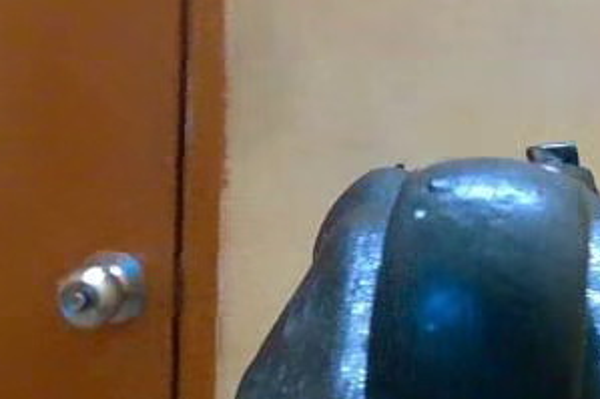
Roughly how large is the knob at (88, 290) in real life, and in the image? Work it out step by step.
Real size ~ 6.6 cm
Edges: (59, 290), (143, 290)
Apparent size = 143 - 59 = 84 px
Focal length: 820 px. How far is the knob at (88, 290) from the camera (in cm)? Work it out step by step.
Distance from the camera = focal length * real size / apparent size = 820 * 6.6 / 84 = 64.4 cm
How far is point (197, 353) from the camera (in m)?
0.671
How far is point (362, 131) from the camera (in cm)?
64.3
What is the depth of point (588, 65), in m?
0.617
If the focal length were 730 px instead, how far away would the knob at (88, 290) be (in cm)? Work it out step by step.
Distance from the camera = focal length * real size / apparent size = 730 * 6.6 / 84 = 57.4 cm
